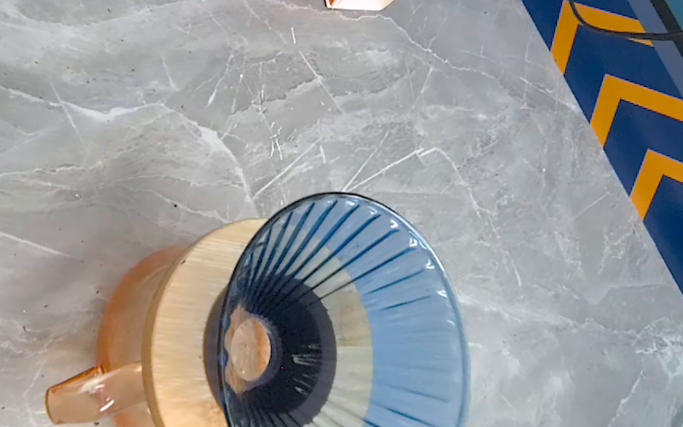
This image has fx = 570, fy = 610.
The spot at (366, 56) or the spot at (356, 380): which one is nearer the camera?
The closer one is the spot at (356, 380).

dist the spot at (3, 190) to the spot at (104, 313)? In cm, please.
7.8 cm or so.

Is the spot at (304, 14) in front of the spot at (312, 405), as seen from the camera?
No.

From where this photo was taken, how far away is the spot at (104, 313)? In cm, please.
Looks like 28.3 cm.

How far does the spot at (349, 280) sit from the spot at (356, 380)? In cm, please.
Around 3.6 cm, point to point.

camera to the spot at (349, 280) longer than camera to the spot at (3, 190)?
No.

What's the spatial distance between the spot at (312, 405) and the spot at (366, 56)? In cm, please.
27.9 cm

